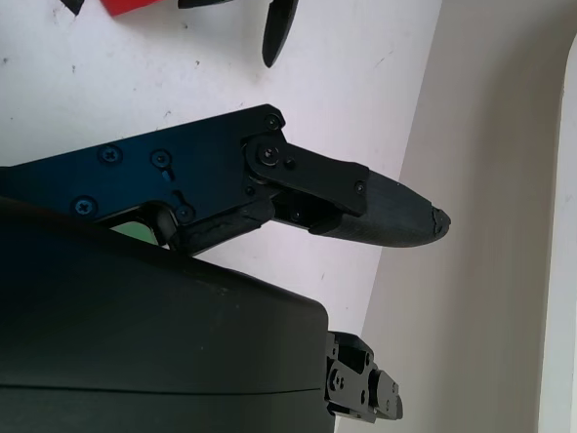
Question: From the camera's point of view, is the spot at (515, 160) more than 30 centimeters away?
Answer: Yes

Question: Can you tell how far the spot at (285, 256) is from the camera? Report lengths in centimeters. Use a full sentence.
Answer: Along the camera's viewing axis, the spot at (285, 256) is 41.6 centimeters out.

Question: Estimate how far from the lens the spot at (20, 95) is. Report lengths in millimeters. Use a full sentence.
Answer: From where the picture was taken, the spot at (20, 95) is about 189 millimeters away.

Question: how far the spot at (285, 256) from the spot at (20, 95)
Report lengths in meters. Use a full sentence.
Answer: The estimated distance from the spot at (20, 95) to the spot at (285, 256) is 0.281 meters.

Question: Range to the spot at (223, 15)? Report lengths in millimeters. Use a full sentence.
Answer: Seen from the camera, the spot at (223, 15) lies at a depth of 302 millimeters.

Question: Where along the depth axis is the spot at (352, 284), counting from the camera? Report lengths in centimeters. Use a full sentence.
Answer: In this image, the depth of the spot at (352, 284) is roughly 58.3 centimeters.

